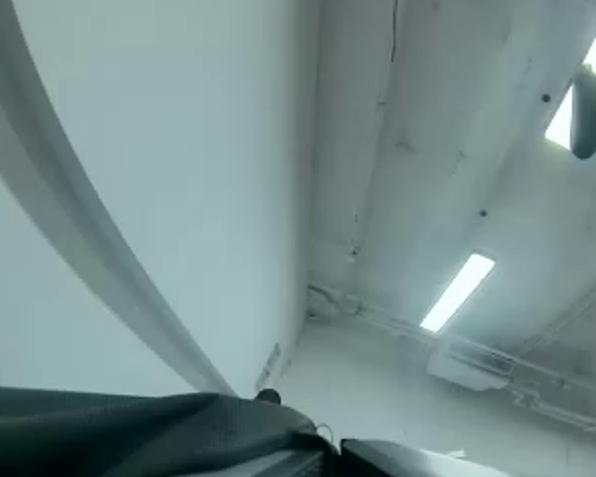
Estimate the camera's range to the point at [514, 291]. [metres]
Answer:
2.483 m
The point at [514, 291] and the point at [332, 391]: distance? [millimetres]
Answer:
2470 mm
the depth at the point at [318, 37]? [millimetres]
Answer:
1890 mm
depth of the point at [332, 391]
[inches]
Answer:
138.1 in
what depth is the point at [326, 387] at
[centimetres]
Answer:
354.8 cm
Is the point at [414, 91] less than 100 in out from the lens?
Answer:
yes
